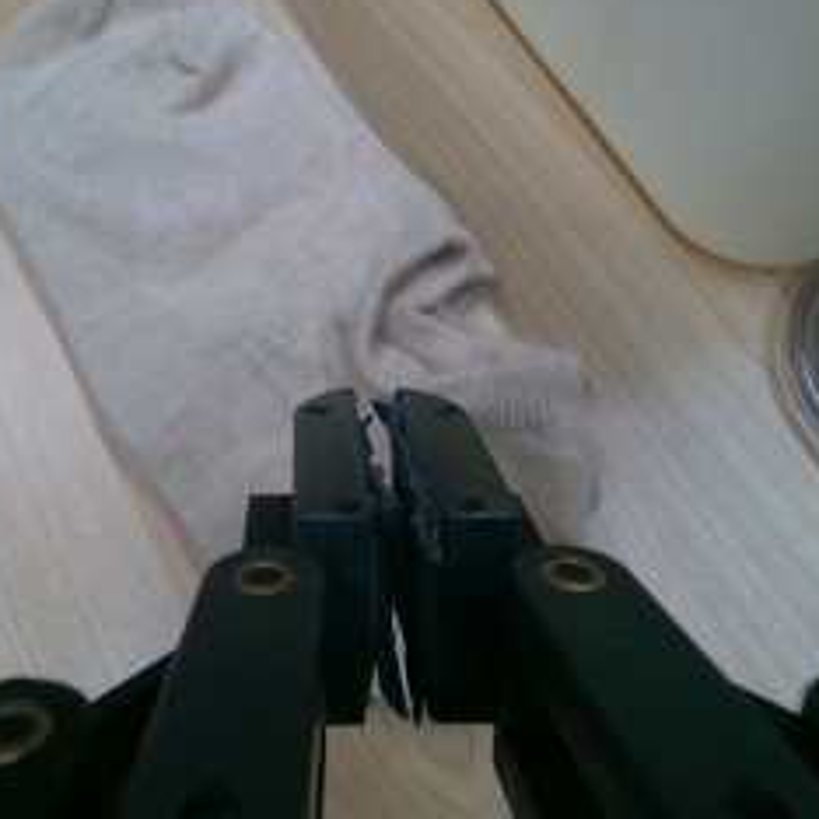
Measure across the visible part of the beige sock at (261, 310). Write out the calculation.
True span: about 8.7 cm
Endpoints: (119, 433), (413, 180)
Span in pixels = sqrt((413 - 119)^2 + (433 - 180)^2) = 388 px
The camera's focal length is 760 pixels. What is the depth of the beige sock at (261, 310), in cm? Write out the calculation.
Depth = focal length * true span / span in pixels = 760 * 8.7 / 388 = 17.0 cm
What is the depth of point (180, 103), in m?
0.185
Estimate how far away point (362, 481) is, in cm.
7.2
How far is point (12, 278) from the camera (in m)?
0.174
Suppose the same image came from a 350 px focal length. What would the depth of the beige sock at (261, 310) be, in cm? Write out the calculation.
Depth = focal length * true span / span in pixels = 350 * 8.7 / 388 = 7.8 cm
